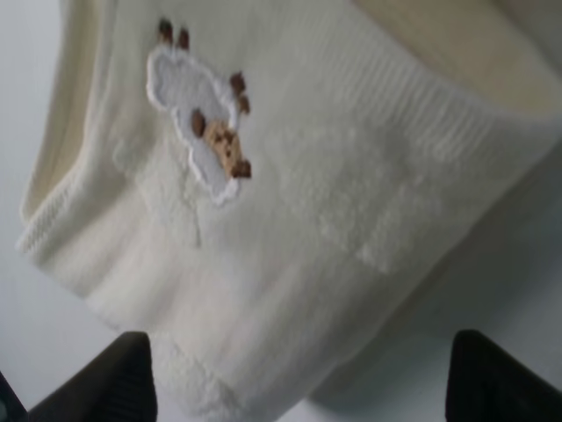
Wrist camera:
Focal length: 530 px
Point <521, 401> sits 0.087 metres from the camera.
The estimated depth of point <280, 241> from the camera is 0.140 metres.
Between point <17, 353> and point <509, 182>, the nearer to the camera turns out to be point <509, 182>.
The z-distance from the camera to point <240, 363> is 0.151 metres.
Point <418, 374> and point <280, 241> sit about 0.055 metres from each other.
Measured from the camera, the farther of point <418, 374> and point <545, 48> is point <418, 374>.
